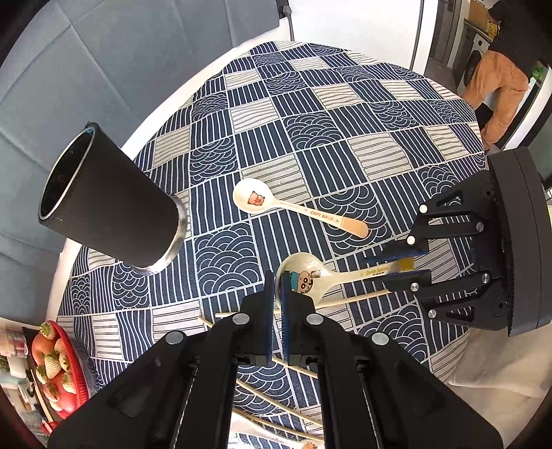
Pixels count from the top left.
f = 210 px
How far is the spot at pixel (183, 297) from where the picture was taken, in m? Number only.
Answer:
0.220
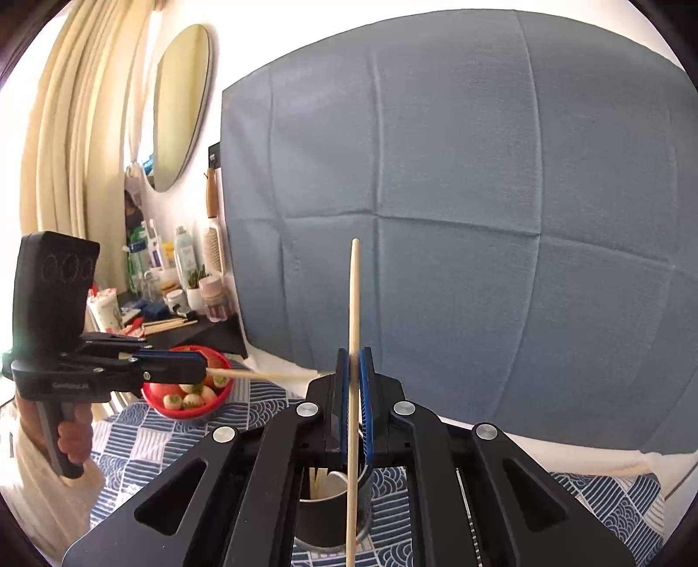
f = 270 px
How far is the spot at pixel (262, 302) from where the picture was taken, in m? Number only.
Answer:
0.552
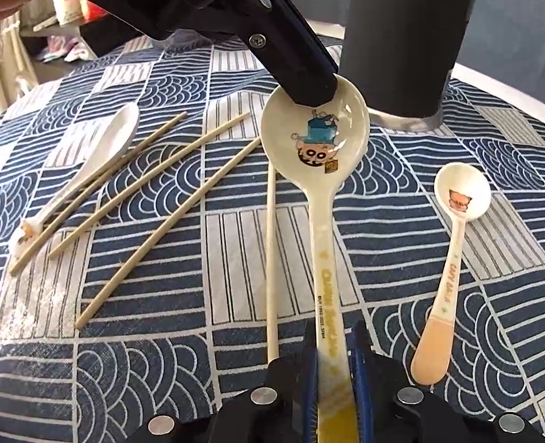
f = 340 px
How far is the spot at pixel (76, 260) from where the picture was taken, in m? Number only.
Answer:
0.178
